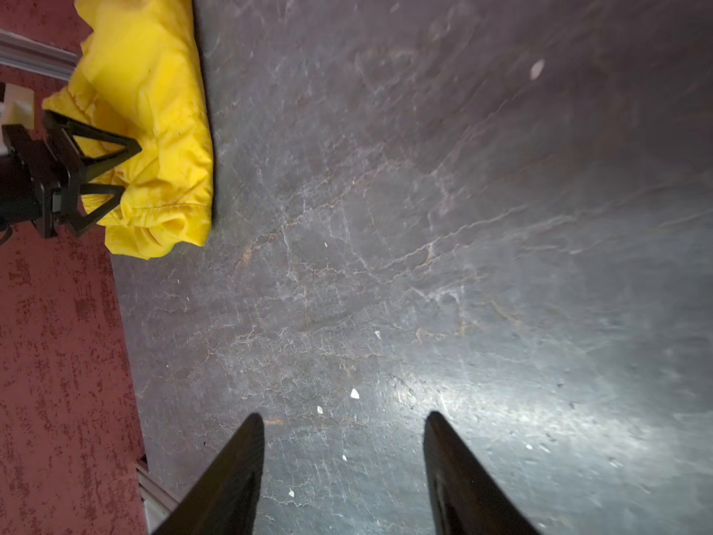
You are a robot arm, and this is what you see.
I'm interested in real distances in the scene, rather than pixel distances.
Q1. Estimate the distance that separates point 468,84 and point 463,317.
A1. 13.3 centimeters

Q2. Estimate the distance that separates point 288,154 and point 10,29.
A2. 58.4 centimeters

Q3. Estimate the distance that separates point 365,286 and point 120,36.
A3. 34.0 centimeters

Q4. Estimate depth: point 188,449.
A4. 44.8 centimeters

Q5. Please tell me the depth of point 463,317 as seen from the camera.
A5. 20.0 centimeters

